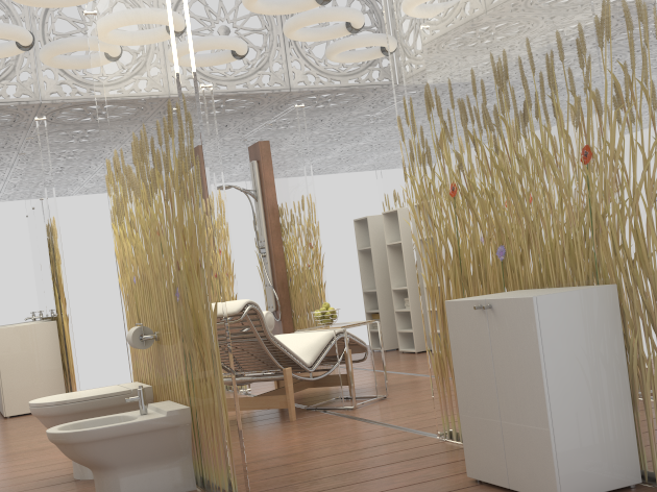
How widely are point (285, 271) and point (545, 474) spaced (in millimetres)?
6759

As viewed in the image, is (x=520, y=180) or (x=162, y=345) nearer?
(x=520, y=180)

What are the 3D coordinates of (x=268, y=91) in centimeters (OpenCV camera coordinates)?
(-60, -155, 934)

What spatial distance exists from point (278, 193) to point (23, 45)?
332 cm

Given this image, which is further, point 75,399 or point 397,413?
point 397,413

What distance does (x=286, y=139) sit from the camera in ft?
31.1

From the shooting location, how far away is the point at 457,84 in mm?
4151

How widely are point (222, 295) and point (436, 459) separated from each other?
4.19ft

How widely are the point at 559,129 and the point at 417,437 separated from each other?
193 centimetres

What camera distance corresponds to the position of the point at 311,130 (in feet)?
39.7

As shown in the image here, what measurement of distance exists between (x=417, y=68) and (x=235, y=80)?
5.00 m

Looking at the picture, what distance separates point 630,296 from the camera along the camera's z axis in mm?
3275

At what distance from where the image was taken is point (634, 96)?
10.4 feet

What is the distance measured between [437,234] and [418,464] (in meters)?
1.09

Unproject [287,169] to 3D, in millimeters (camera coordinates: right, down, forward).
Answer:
(-425, -786, 9528)

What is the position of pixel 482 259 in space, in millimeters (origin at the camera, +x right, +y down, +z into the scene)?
(677, 59, 4108)

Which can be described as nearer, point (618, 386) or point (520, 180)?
point (618, 386)

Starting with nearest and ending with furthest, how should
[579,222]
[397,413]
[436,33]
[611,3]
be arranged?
[611,3], [579,222], [436,33], [397,413]

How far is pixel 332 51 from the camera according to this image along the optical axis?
353 inches

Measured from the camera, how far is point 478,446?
3597 mm

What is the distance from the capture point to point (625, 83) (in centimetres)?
320

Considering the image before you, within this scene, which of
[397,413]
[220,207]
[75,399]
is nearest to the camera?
[75,399]

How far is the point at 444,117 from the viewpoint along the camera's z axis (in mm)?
4276
